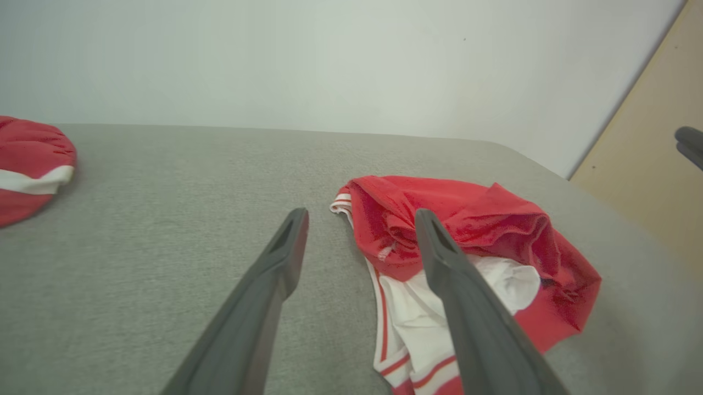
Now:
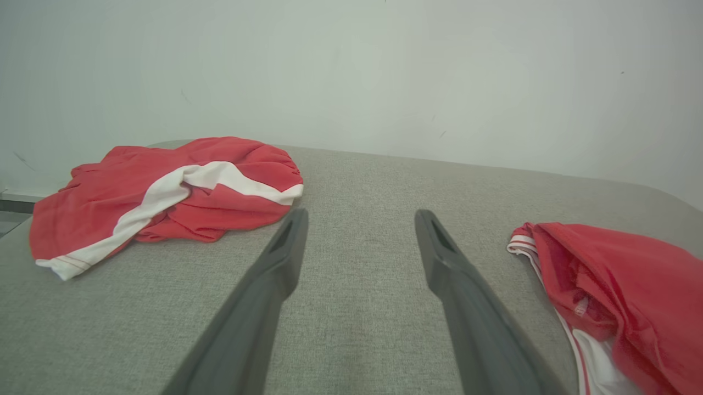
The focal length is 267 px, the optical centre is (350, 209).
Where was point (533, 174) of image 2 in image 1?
[383, 137]
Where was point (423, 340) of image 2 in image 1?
[202, 325]
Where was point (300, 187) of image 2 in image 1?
[65, 170]
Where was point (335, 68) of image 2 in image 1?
[160, 30]
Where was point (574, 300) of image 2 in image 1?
[380, 247]
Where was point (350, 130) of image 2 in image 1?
[196, 104]
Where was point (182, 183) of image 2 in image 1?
out of view
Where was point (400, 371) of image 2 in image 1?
[163, 369]
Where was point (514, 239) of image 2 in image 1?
[337, 198]
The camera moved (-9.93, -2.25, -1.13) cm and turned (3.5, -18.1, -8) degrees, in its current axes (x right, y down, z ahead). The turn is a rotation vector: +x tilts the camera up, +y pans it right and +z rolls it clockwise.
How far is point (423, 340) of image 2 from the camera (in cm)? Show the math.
Same point in image 1: (202, 325)
Lens distortion: small
Corrected for the turn = (202, 325) rotated by (-3.5, 18.1, 8) degrees = (282, 315)
Shift in x = 282 − 423 = -141 px
Pixels from centre = 282 − 350 = -68 px
Depth = (focal length × move right − pixels from centre × move ahead) ÷ shift = (267 × (-9.93) − (-68) × (-1.13)) ÷ (-141) = (-2651.31 − 76.84) ÷ (-141) = -2728.15 ÷ (-141) = 19.3 cm
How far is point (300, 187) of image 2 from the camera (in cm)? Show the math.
Same point in image 1: (65, 170)
Lens distortion: too large to triangulate
Depth ≈ 28.3 cm
